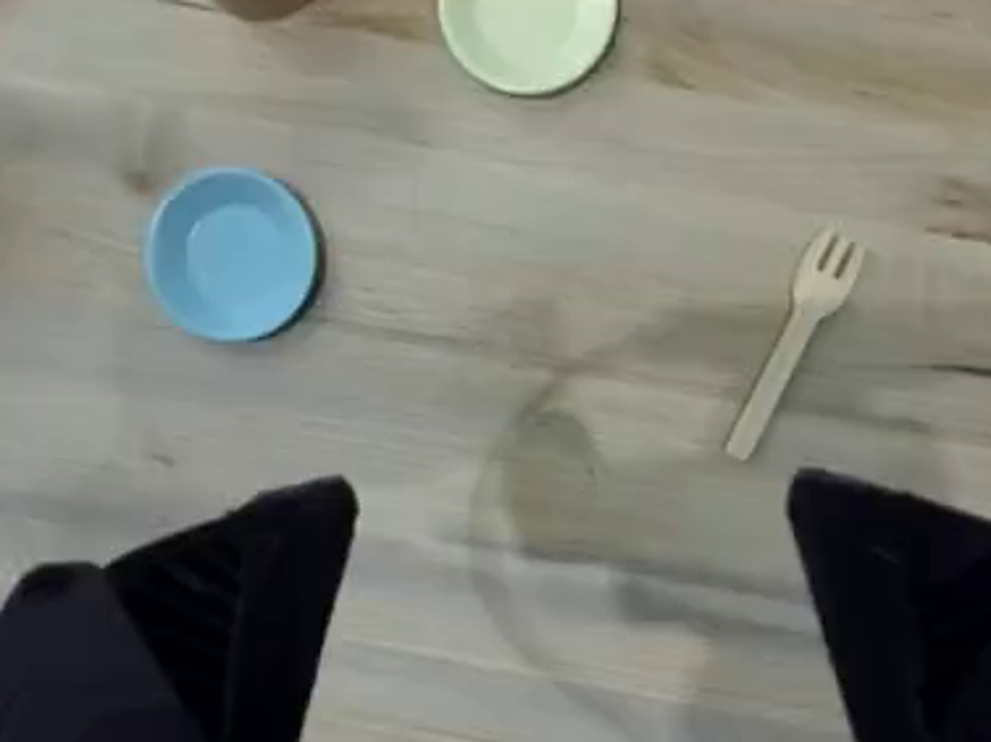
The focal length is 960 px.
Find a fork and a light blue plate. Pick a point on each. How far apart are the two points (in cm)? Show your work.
Fork: pixel (829, 269), depth ≈ 43.9 cm
Light blue plate: pixel (232, 232), depth ≈ 44.4 cm
Gap across the image ≈ 27.5 cm
Depth gap = 44.4 - 43.9 = 0.5 cm
Total distance = sqrt(gap across the image^2 + depth gap^2) = sqrt(27.5^2 + 0.5^2) = 27.5 cm
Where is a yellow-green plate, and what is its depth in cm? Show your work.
Pixel: (527, 17)
Opposite edges: (445, 31), (613, 31)
Size in the image = 613 - 445 = 168 px
True size ≈ 7.5 cm
Distance from the camera = focal length * true size / size in the image = 960 * 7.5 / 168 = 42.9 cm
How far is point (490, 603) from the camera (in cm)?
45.6
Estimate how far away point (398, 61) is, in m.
0.441
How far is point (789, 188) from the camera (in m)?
0.439
